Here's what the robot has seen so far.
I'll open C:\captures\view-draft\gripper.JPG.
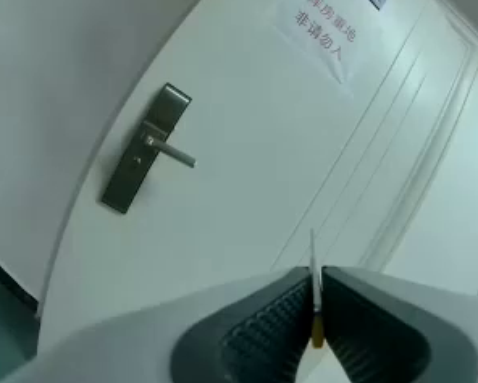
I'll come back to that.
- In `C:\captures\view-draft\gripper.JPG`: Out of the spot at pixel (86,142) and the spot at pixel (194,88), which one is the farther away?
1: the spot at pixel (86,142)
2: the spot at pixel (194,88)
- 1
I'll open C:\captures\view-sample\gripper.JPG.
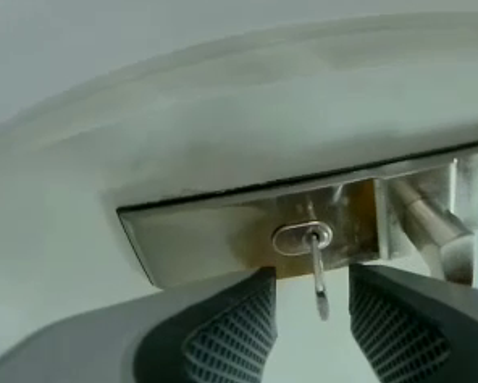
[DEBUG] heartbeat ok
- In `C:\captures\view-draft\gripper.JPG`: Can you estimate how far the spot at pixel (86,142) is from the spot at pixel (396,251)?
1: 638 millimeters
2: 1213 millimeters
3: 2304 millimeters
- 2
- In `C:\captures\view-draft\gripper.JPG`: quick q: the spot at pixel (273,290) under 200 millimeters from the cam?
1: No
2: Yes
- 2
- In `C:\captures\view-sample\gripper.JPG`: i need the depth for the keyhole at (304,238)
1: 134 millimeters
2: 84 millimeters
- 1
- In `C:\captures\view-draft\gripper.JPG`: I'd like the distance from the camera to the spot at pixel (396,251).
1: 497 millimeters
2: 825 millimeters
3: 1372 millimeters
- 2
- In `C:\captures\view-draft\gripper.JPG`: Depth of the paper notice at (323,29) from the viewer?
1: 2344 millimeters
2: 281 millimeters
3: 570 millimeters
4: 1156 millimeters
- 3
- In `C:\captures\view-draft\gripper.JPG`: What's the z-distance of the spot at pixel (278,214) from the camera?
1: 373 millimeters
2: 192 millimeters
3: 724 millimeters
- 3
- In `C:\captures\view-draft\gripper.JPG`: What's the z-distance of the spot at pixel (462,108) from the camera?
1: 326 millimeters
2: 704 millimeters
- 2
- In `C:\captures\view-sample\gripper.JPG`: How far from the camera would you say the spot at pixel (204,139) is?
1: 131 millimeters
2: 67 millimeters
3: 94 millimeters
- 1
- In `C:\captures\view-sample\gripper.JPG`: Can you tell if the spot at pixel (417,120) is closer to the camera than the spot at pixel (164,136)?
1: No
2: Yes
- 2
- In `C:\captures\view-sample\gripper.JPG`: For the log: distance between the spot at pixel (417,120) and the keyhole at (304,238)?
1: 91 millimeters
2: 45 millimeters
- 1
